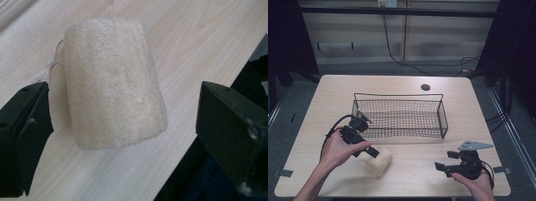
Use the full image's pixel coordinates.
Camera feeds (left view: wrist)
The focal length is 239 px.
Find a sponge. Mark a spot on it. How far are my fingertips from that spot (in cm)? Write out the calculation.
Where the fingertips would meet: at (122, 96), depth ≈ 11.2 cm
Sponge: at (113, 87), depth ≈ 13.8 cm
Forward = object depth - fingertip depth = 13.8 - 11.2 = 2.6 cm
Right of the fingertips ≈ -0.3 cm
Down from the fingertips ≈ -0.4 cm
Straight-line distance = sqrt(forward^2 + right^2 + down^2) = sqrt(2.6^2 + (-0.3)^2 + (-0.4)^2) = 2.6 cm
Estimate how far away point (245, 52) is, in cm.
26.2
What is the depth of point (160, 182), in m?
0.215
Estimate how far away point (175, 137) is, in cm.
22.2
